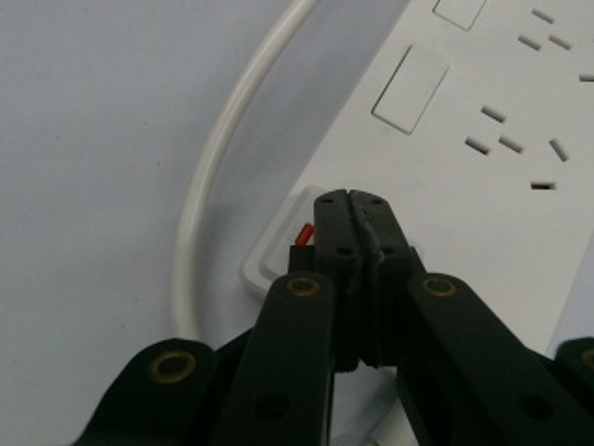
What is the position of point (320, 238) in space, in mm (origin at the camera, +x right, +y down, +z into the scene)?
(5, 3, 84)

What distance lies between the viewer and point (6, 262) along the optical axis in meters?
0.131

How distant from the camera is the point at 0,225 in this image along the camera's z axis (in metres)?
0.134

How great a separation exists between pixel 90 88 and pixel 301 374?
13.5 cm

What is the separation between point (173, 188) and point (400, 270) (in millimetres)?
90

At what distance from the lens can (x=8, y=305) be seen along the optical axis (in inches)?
5.06

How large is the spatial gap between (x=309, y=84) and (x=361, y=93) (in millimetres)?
34

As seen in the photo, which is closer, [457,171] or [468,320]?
[468,320]

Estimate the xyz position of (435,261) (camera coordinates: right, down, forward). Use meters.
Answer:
(0.039, 0.011, 0.112)

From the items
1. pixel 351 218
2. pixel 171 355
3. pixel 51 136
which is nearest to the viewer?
pixel 171 355

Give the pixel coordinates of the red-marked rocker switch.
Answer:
(297,240)

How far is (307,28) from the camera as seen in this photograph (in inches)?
6.11

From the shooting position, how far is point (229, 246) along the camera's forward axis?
135 mm

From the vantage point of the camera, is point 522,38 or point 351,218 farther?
point 522,38

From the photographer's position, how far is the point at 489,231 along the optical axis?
114 millimetres

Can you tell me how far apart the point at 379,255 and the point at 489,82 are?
84 mm

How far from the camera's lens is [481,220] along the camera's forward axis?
0.377 ft

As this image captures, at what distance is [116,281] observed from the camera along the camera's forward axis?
131 mm
